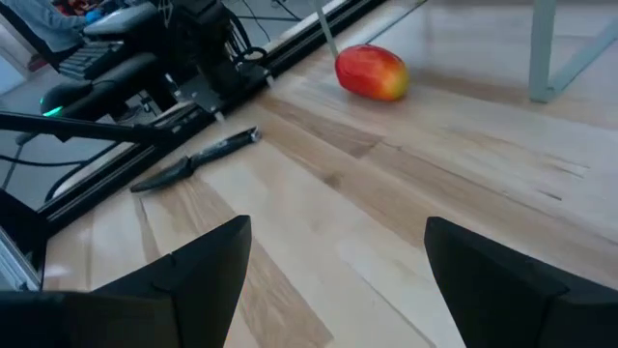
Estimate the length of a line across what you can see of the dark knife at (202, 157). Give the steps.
True size ≈ 18.8 cm
Edge pixels: (138, 192), (257, 129)
Apparent size = sqrt((257 - 138)^2 + (192 - 129)^2) = 135 px
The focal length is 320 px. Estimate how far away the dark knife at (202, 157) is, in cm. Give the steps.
Depth = focal length * true size / apparent size = 320 * 18.8 / 135 = 44.6 cm
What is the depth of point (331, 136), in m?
0.373
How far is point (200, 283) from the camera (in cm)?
6.9
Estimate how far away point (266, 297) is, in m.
0.253
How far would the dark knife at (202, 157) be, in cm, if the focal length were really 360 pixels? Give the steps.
Depth = focal length * true size / apparent size = 360 * 18.8 / 135 = 50.1 cm
